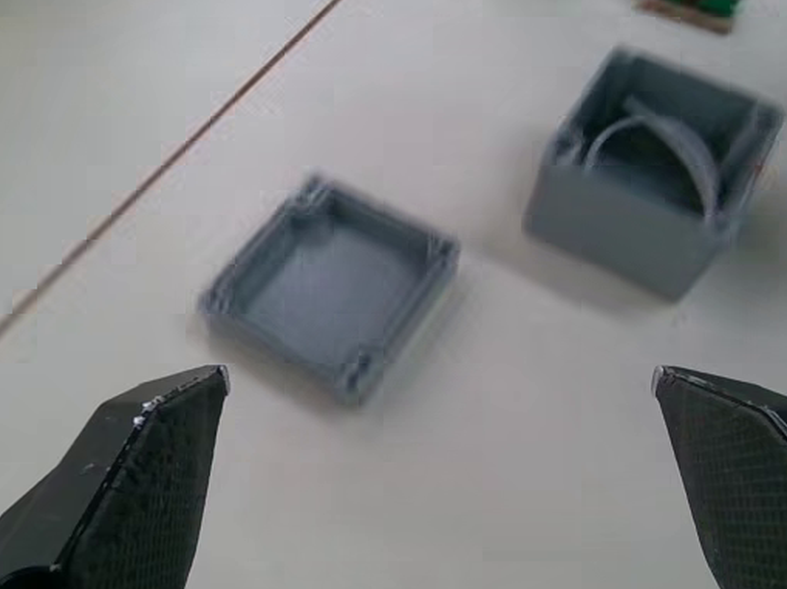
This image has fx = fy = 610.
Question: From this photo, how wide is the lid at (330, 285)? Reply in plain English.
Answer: Just about 7.2 centimeters.

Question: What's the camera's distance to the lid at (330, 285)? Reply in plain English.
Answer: About 23.5 centimeters from the camera.

